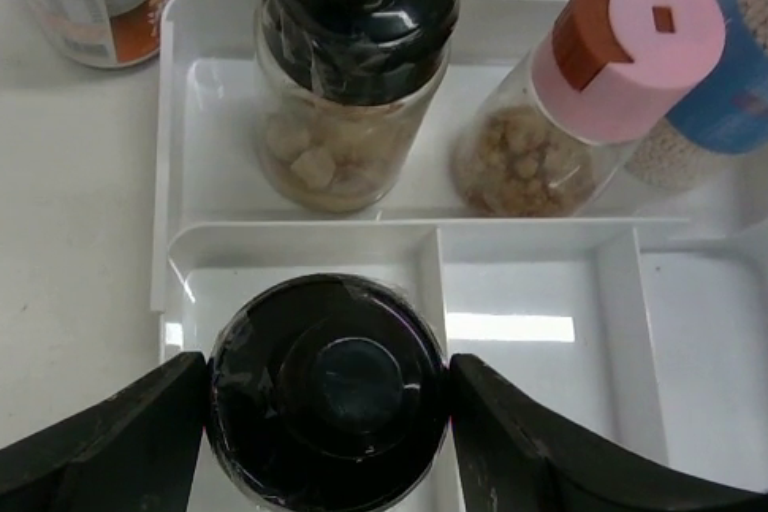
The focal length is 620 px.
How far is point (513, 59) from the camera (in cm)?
29.4
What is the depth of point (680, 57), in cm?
17.7
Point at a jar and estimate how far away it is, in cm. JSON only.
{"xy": [355, 18], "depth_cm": 16.6}
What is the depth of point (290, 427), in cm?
11.7
